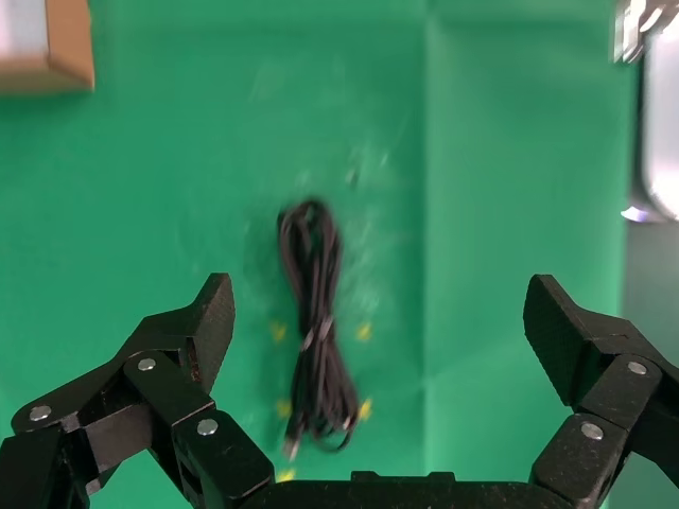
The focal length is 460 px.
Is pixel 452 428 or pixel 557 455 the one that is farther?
pixel 452 428

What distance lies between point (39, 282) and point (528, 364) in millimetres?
372

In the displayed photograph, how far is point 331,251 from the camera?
1.113 ft

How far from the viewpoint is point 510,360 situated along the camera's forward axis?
34.9cm

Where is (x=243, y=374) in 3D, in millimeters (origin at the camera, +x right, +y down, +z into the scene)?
(-73, 92, 353)

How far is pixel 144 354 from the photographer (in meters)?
0.11

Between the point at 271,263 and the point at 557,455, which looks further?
the point at 271,263

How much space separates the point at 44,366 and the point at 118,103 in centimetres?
20.3

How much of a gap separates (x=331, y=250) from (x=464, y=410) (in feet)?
0.53

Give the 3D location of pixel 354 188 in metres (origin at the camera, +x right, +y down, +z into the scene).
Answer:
(0.012, -0.048, 0.339)

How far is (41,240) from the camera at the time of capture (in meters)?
0.34

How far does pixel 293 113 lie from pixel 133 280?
0.17 meters

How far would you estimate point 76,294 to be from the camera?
0.34 metres

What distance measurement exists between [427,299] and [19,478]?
0.962ft

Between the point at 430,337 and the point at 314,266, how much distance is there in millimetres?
103

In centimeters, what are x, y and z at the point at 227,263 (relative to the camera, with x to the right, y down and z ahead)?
(-8.2, 0.7, 34.5)

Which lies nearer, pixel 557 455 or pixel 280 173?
pixel 557 455

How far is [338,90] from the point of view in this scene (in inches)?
13.12

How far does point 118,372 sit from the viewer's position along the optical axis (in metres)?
0.11

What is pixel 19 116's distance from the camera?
33.7 cm

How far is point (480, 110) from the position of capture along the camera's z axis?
0.33m
